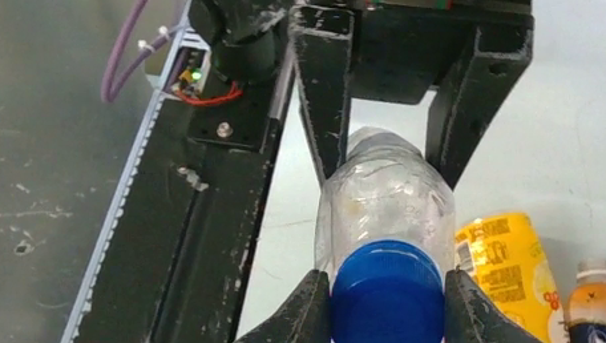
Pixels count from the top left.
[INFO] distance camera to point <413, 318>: 13.7 centimeters
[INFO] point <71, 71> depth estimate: 62.5 centimeters
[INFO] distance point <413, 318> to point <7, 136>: 54.5 centimeters
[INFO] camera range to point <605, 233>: 50.7 centimeters
